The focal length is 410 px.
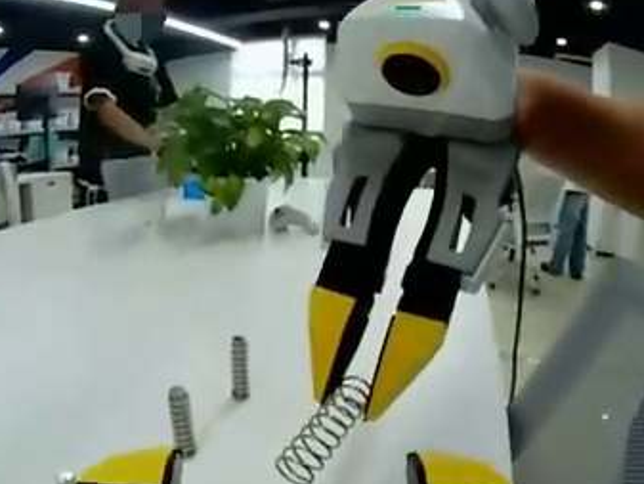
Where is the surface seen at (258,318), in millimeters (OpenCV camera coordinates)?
(-77, 94, 487)

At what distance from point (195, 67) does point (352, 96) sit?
593.4 centimetres

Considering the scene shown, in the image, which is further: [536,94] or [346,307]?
[536,94]

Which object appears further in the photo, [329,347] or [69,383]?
[69,383]

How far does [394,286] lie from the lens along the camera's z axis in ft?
2.032

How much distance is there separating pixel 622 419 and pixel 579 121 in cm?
21.2

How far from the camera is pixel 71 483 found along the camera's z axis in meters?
0.150

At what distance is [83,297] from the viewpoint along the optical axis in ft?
1.666

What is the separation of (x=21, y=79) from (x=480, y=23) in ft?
18.900

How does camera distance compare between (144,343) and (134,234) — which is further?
(134,234)

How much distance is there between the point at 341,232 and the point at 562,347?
0.254m

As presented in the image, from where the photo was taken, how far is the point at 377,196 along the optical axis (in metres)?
0.178

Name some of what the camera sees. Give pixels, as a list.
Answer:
- held spring (325,433)

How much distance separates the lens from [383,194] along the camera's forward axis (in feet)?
0.593

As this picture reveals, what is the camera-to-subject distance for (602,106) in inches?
8.69

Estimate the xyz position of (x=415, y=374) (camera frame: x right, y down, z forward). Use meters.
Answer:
(0.037, 0.051, 0.148)

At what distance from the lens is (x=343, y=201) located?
0.600 ft

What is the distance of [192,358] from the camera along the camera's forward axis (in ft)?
1.268
